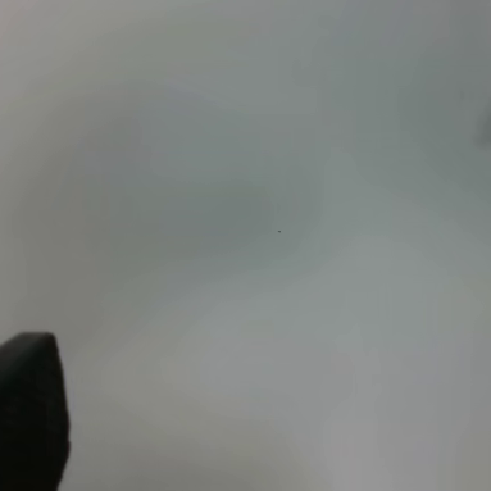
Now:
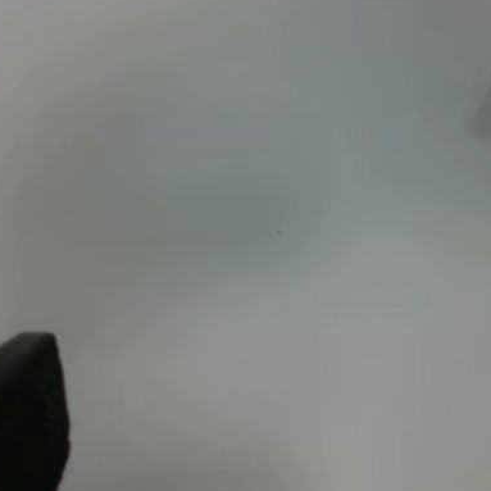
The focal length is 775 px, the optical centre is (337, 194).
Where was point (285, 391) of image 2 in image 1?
[285, 394]
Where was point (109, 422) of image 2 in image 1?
[108, 423]
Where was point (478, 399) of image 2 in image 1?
[480, 403]
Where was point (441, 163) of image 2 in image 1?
[445, 165]
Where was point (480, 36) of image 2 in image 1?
[484, 37]
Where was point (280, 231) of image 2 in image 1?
[281, 232]
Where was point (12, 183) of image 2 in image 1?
[12, 182]
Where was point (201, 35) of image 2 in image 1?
[205, 34]
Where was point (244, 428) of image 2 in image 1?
[243, 431]
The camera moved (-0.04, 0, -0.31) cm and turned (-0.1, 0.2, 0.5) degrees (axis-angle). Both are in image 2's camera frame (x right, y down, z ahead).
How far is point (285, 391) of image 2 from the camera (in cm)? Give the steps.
Same point in image 1: (285, 394)
Lens distortion: small
Without the rotation = (285, 394) rotated by (0.1, -0.2, -0.5) degrees = (284, 393)
Shift in y = 393 - 391 = 2 px, too small to triangulate
Depth ≈ 38.3 cm
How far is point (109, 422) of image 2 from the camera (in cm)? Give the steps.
Same point in image 1: (108, 423)
Lens distortion: small
Without the rotation = (108, 423) rotated by (0.1, -0.2, -0.5) degrees = (107, 424)
Shift in x = 107 - 109 = -2 px, too small to triangulate
Depth ≈ 36.9 cm
